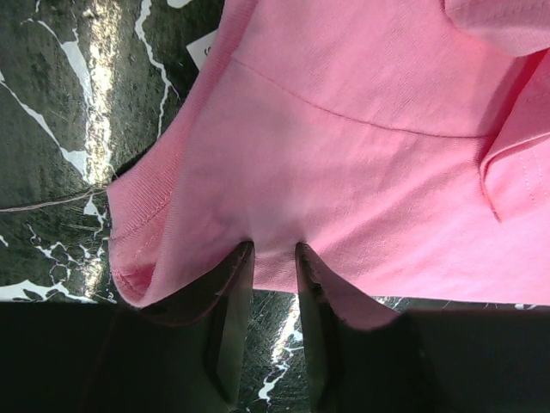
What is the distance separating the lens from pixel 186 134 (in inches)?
4.68

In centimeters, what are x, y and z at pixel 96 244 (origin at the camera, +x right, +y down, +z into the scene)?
(-7.4, 1.4, 13.6)

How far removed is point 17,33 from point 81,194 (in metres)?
0.053

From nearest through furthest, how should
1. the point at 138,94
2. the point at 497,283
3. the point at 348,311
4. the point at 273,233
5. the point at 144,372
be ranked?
the point at 144,372
the point at 348,311
the point at 138,94
the point at 273,233
the point at 497,283

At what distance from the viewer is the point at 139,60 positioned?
0.105m

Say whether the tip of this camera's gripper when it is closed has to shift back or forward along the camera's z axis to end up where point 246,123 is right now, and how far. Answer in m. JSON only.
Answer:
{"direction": "back", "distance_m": 0.028}

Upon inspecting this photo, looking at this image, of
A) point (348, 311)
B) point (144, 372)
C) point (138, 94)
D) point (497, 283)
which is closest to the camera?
point (144, 372)

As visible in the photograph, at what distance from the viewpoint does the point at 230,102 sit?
0.116m

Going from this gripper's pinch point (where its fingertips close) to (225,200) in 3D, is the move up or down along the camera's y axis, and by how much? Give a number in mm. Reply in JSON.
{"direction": "up", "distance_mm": 23}

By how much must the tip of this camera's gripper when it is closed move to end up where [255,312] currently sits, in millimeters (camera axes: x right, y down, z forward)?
(-9, 35, 29)

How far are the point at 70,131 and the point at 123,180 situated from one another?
0.076 feet

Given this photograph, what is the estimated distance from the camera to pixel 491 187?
0.154 metres

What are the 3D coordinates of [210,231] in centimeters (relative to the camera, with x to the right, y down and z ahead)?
(-2.8, 0.9, 14.3)

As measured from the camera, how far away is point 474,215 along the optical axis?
0.536ft

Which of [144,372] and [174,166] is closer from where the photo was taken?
[144,372]

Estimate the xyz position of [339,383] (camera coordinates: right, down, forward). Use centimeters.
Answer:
(1.2, 3.2, 6.2)

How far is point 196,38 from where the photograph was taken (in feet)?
0.342

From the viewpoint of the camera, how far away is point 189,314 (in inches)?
2.82

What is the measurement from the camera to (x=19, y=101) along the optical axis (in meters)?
0.104

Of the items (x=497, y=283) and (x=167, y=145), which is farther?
(x=497, y=283)

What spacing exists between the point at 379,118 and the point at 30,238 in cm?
14.3

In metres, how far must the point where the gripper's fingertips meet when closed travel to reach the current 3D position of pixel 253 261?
0.009

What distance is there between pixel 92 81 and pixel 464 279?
0.203m

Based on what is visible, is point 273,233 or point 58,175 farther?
point 273,233

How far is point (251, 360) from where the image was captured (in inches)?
7.87

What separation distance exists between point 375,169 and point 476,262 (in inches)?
3.72

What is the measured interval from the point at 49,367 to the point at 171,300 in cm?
5.4
